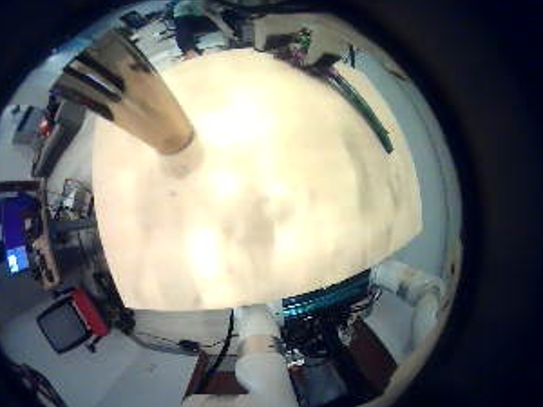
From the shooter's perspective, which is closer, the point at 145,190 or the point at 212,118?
the point at 145,190

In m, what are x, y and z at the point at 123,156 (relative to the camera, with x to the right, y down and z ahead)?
(-0.360, -0.155, 0.210)

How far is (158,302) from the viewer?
0.658 feet

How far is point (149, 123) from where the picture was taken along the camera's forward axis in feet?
0.437

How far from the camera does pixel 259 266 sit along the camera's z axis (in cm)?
27.2

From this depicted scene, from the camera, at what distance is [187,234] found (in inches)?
9.44

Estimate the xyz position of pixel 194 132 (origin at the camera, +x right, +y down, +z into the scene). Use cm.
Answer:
(-15.7, -17.0, 26.2)

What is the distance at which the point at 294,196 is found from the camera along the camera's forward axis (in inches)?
11.80

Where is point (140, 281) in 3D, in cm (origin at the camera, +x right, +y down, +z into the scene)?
(-32.1, 19.7, 19.3)

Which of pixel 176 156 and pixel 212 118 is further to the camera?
pixel 212 118

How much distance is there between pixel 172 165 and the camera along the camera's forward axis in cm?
24.4

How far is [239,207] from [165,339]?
71.62 inches

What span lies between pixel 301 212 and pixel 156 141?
12.42 inches

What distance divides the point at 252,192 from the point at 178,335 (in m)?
1.688

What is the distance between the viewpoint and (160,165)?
0.236 m

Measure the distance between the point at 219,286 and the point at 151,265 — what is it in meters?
0.182

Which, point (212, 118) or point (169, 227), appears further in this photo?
point (212, 118)

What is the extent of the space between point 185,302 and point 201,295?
2.12 inches

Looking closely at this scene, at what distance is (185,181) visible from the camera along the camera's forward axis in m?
0.248

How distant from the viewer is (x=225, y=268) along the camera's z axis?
0.254 meters

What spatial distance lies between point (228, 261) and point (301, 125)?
0.352m
